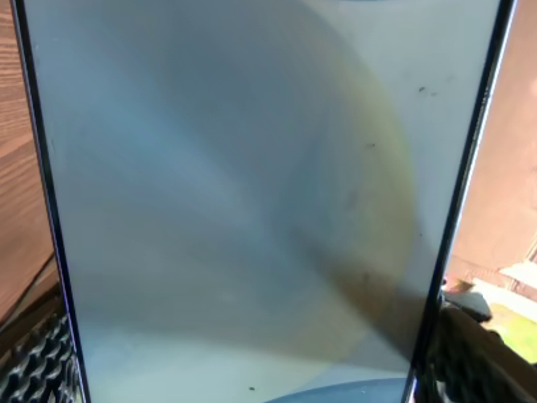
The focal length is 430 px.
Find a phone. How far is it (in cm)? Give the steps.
Position in the image: (263, 64)
Opposite edges: (41, 169), (469, 169)
Apparent size = 469 − 41 = 428 px
True size ≈ 7.6 cm
Depth = focal length × true size ÷ apparent size = 430 × 7.6 ÷ 428 = 7.6 cm
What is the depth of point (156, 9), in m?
0.067
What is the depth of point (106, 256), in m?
0.084
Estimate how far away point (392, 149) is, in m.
0.074
